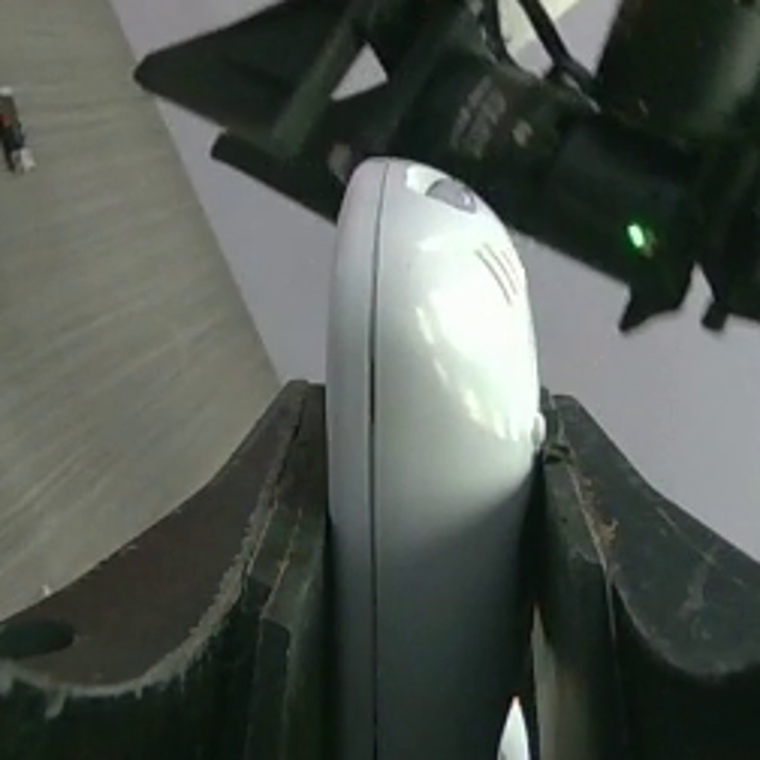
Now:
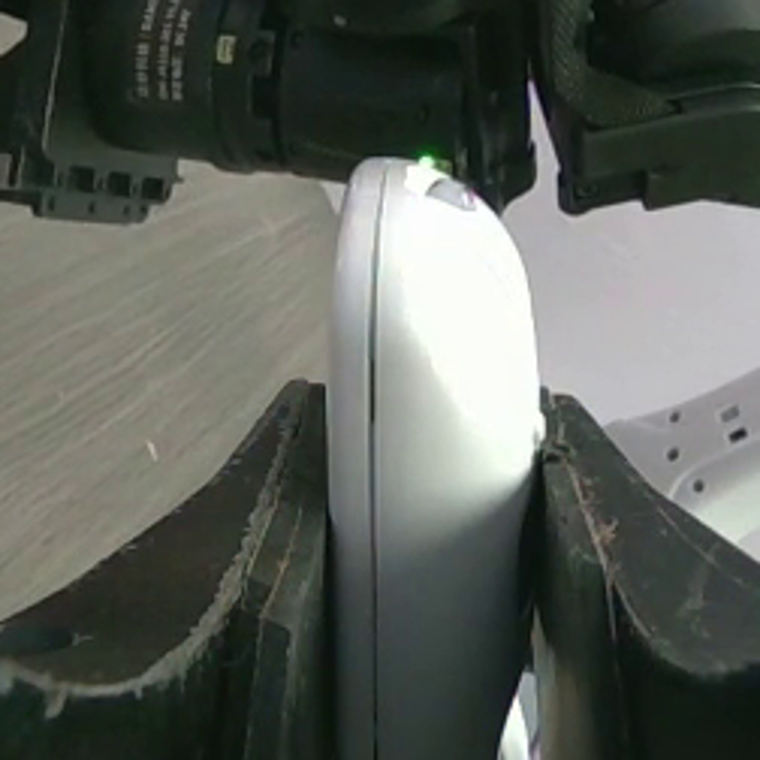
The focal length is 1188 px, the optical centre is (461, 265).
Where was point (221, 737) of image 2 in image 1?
on the gripper
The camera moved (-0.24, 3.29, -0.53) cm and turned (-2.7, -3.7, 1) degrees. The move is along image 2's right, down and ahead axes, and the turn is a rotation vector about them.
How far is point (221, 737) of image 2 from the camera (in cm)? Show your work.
In image 1: it moves with the camera, so can't triangulate
Estimated depth ≈ 6.8 cm
